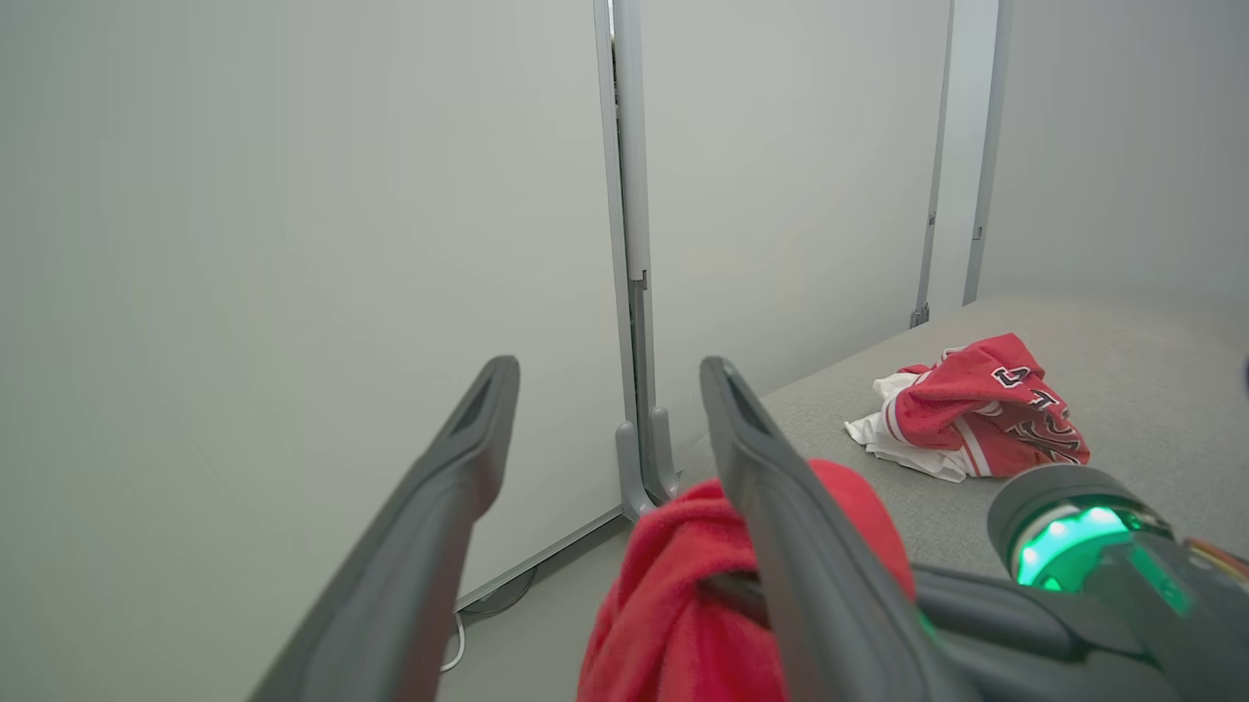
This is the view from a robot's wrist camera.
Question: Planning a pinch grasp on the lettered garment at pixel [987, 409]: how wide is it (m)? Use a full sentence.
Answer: The width across the lettered garment at pixel [987, 409] works out to 0.120 m.

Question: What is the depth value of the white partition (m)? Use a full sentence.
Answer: The depth of the white partition is 0.470 m.

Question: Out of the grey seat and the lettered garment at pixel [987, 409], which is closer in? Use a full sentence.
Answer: Of the grey seat and the lettered garment at pixel [987, 409], the shallower in depth is the lettered garment.

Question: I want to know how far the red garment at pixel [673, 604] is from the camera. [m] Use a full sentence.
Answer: In this image, the depth of the red garment at pixel [673, 604] is roughly 0.088 m.

